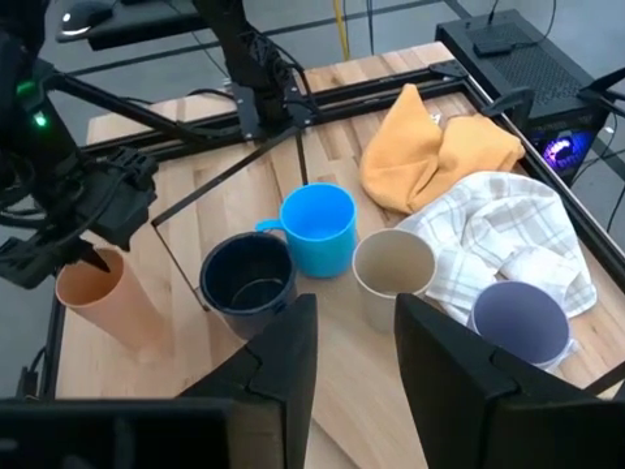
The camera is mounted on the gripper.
Question: find the forward offset of the orange cup from the fingertips along the approach axis
Answer: 29 centimetres

Question: Exercise: find the lateral displacement from the fingertips to the orange cup.
Answer: left 24 centimetres

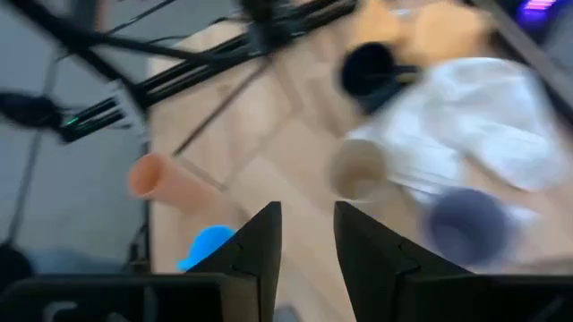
Question: find the forward offset of the lavender cup at <466, 223> from the fingertips along the approach axis
Answer: 18 centimetres

Question: Exercise: find the lateral displacement from the fingertips to the lavender cup at <466, 223>.
Answer: right 19 centimetres

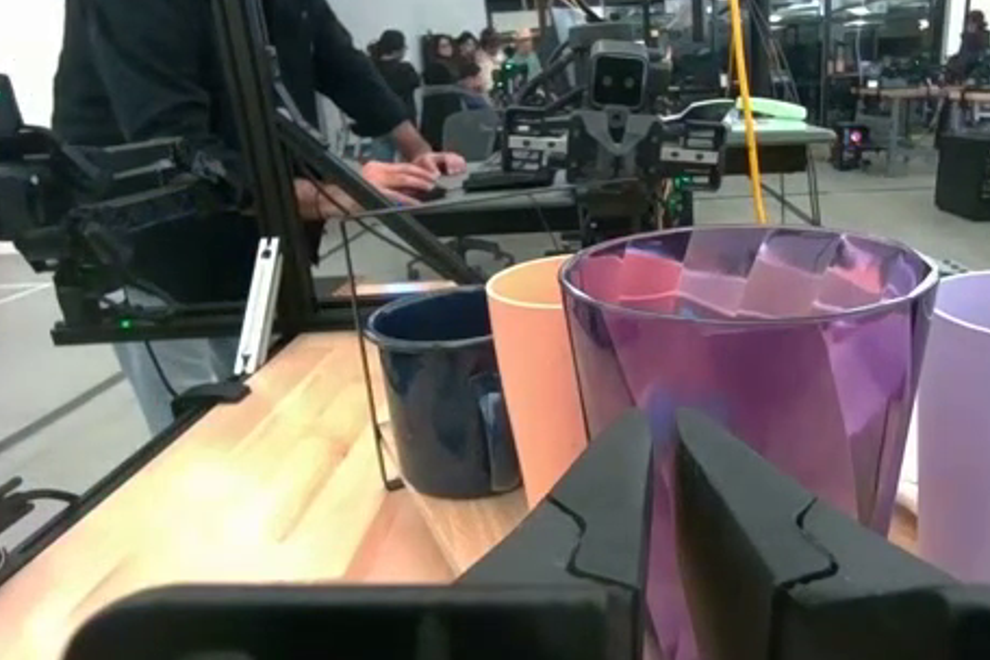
Question: find the forward offset of the purple cup at <747, 389> from the fingertips along the approach axis
Answer: 2 centimetres

